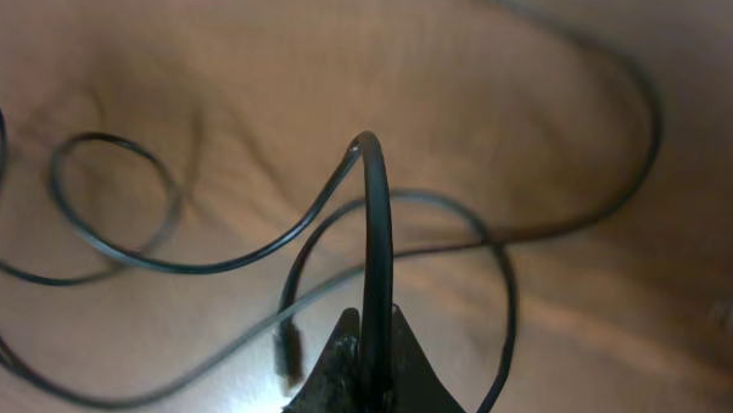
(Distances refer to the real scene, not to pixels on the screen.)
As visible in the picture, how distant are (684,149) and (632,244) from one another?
6.5cm

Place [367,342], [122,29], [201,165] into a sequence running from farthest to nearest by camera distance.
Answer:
1. [122,29]
2. [201,165]
3. [367,342]

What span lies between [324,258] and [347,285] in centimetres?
2.2

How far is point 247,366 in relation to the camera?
0.788 feet

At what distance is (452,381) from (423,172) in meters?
0.123

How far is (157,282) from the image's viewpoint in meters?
0.258

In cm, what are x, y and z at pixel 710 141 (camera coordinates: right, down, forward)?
(19.9, -3.7, 22.9)

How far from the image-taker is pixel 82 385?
25.2cm

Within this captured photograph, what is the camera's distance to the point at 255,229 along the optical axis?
0.256m

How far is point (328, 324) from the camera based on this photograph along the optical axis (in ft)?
0.782

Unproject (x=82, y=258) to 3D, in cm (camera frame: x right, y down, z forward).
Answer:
(-19.7, 3.6, 26.8)

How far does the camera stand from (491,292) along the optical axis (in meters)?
0.230

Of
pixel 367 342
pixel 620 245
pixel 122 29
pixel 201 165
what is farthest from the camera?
pixel 122 29

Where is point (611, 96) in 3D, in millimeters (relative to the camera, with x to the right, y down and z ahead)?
(150, -67, 241)

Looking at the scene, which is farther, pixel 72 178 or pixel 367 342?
pixel 72 178

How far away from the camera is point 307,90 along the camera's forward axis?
0.269m

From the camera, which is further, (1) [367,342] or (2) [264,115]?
(2) [264,115]

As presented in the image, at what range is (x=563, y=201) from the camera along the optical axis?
23.3cm

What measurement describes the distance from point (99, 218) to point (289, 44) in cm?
18.1

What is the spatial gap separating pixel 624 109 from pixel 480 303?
5.76 inches

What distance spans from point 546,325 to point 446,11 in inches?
8.22

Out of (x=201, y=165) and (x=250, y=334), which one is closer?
(x=250, y=334)

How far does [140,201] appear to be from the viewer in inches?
10.63
